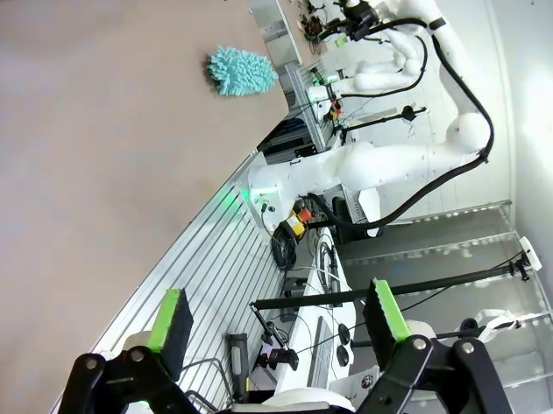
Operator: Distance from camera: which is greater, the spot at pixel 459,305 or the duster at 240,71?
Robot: the spot at pixel 459,305
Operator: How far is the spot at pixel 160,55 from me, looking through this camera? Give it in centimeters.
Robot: around 48.6 cm
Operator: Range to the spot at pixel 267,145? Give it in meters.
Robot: around 2.469 m
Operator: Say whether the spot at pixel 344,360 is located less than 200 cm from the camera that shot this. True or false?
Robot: true
